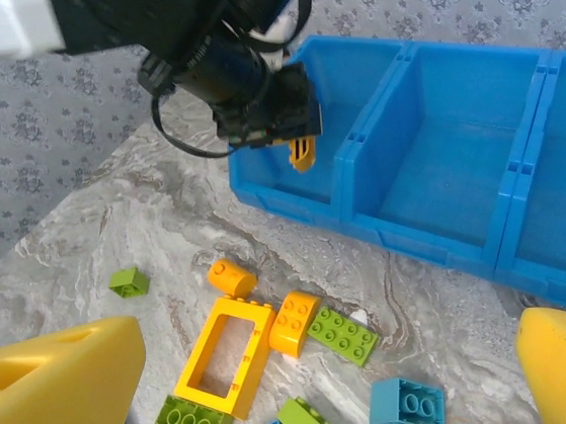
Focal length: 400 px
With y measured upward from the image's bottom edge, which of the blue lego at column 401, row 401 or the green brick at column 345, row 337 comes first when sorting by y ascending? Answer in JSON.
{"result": "the blue lego"}
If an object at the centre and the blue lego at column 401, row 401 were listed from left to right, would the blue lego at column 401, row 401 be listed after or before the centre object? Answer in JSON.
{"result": "after"}
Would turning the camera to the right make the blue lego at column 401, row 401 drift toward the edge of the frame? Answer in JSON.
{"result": "no"}
